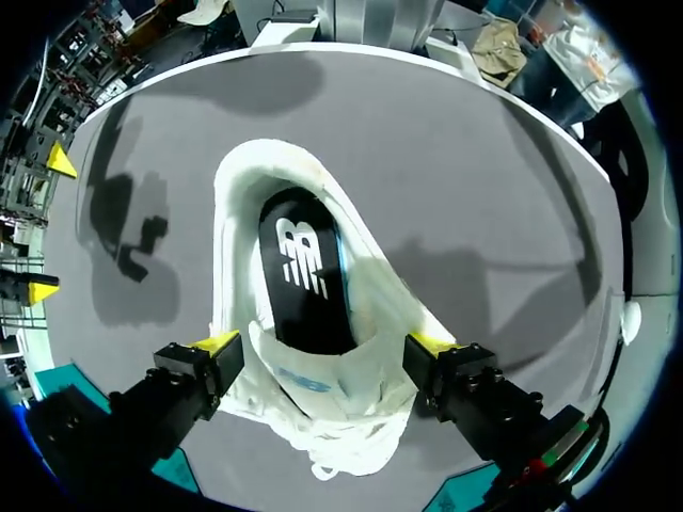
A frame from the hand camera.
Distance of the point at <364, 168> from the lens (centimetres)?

21.3 centimeters

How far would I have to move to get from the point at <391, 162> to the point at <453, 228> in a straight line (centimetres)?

9.3 centimeters

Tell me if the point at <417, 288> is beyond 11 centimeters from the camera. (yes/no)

yes

